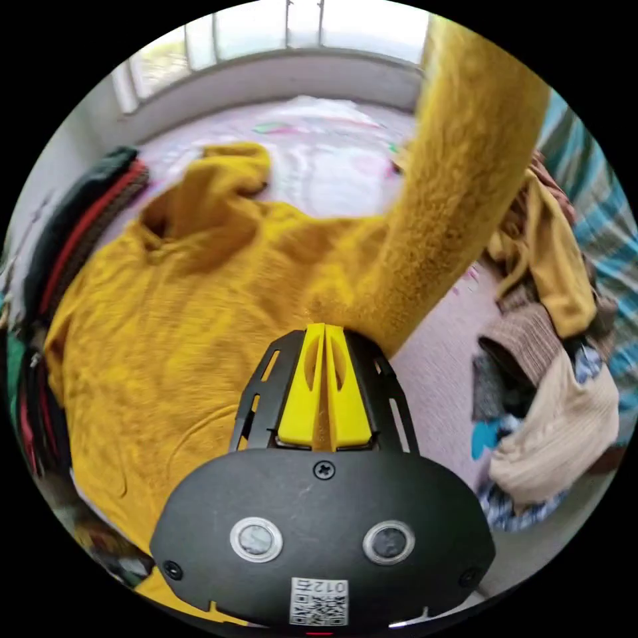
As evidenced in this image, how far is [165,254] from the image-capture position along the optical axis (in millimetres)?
277

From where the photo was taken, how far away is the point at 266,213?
0.289 meters

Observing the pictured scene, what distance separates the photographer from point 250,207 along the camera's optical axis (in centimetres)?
28.0

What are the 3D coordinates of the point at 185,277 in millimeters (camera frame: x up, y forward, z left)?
(81, 272, 237)

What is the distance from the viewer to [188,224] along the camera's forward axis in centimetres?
28.3

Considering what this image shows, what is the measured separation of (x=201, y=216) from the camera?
0.915 ft

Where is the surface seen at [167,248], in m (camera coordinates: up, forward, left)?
(0.148, 0.278, 0.301)

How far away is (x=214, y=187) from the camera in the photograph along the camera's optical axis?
0.264 metres

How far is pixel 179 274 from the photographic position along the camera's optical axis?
27.1 centimetres

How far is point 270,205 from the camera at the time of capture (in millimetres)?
291

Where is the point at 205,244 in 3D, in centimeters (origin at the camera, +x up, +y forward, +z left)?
(14.0, 27.8, 20.2)

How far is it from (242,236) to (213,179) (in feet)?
0.487

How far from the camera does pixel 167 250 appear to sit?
27.7 cm
